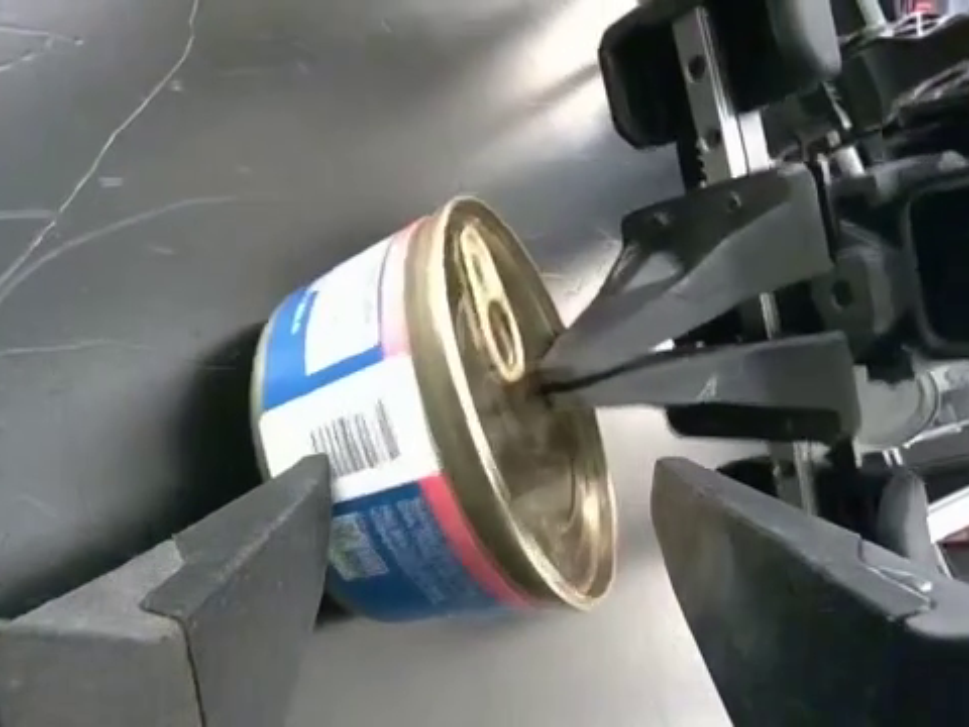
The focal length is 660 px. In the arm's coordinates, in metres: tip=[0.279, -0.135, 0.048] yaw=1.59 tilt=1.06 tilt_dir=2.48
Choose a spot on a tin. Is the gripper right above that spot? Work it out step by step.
Tin: at (390, 465)
Going straight down, the gripper lands at: (496, 483)
Gap right in the picture ≈ -0.015 m
Gap up in the picture ≈ 0.002 m
Picture right, in the arm's axes = (cos(yaw), sin(yaw)) = (cos(1.59), sin(1.59)) = (-0.019, 1.000)
Picture up, in the arm's axes = (-sin(yaw), cos(yaw)) = (-1.000, -0.019)
Move = gap right · picture right + gap up · picture up = -0.015 · (-0.019, 1.000) + 0.002 · (-1.000, -0.019) = (-0.002, -0.015) m
Target = tip + move = (0.279, -0.135) + (-0.002, -0.015) = (0.277, -0.150) m
Length of the move = √((-0.002)² + (-0.015)²) = 0.015 m
Lined up (within 0.02 m)? 0.015 < 0.02, so yes
